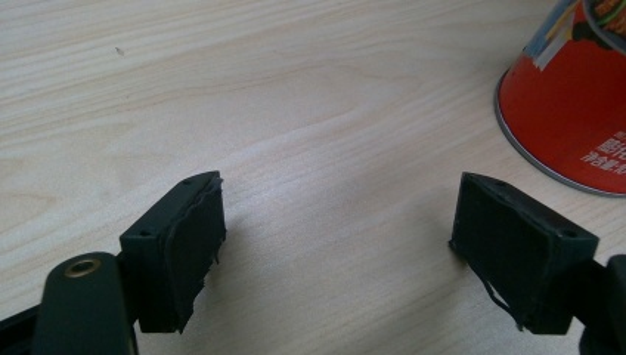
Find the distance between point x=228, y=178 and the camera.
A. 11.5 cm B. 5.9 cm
A
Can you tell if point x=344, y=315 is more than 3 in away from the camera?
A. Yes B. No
A
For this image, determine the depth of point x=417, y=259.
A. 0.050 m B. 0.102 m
B
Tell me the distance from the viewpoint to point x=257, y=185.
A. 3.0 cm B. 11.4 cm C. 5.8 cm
B
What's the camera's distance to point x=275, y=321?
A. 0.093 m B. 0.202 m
A
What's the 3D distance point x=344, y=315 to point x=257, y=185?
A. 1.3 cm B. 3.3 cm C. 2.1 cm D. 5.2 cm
D
